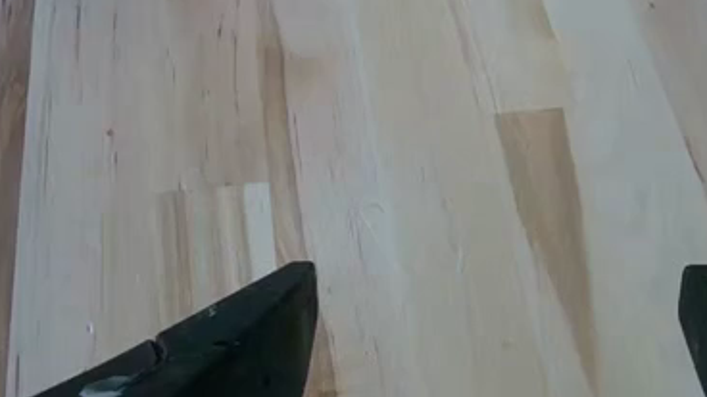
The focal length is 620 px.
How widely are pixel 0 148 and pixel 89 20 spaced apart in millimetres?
65

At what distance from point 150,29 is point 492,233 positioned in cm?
16.6

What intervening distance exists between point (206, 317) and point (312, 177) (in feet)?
0.53

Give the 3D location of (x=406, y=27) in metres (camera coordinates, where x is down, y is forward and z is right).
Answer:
(-0.077, 0.278, 0.024)

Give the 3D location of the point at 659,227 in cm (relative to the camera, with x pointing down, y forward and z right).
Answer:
(1.2, 23.9, 12.5)

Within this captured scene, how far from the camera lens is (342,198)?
24.4 cm

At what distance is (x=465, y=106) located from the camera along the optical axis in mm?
261

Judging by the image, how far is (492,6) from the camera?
28.4cm

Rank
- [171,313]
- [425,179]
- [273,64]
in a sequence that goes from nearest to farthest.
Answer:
[171,313], [425,179], [273,64]

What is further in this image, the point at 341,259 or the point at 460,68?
the point at 460,68

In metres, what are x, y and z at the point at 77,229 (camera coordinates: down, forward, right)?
(0.011, 0.238, -0.097)

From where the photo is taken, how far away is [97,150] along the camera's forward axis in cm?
25.1

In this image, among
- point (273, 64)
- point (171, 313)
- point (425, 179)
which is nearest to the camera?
point (171, 313)

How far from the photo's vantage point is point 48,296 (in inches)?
8.98

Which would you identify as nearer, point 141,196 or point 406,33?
point 141,196

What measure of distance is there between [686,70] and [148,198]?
239 millimetres

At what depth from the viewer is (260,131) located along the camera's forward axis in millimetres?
256

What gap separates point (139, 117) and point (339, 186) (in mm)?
83

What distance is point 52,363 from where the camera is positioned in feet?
0.72

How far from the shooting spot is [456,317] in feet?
0.73

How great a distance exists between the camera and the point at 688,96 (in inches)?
10.43

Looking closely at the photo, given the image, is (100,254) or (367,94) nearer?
(100,254)
